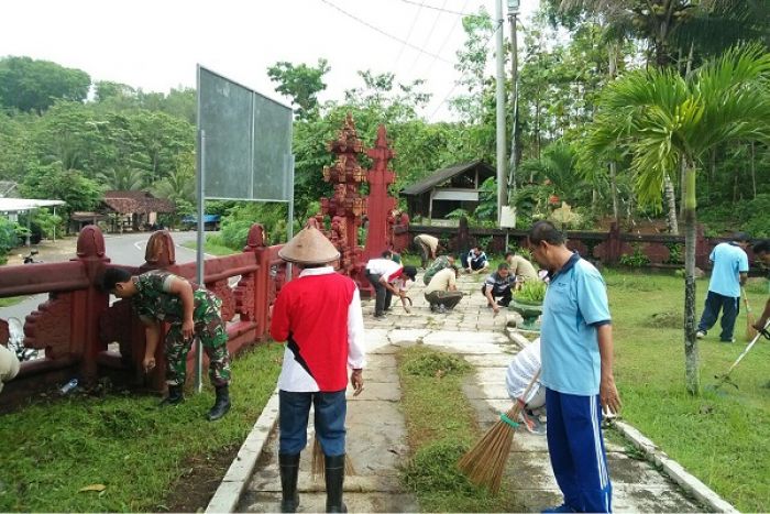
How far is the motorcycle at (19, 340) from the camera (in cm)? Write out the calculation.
Endpoints: (8, 318), (33, 359)
Actual size ≈ 41.2 cm
Size in the image = √((33 − 8)² + (359 − 318)²) = 48 px
Focal length ≈ 620 px
Distance from the camera = focal length × actual size / size in the image = 620 × 41.2 / 48 = 532.2 cm
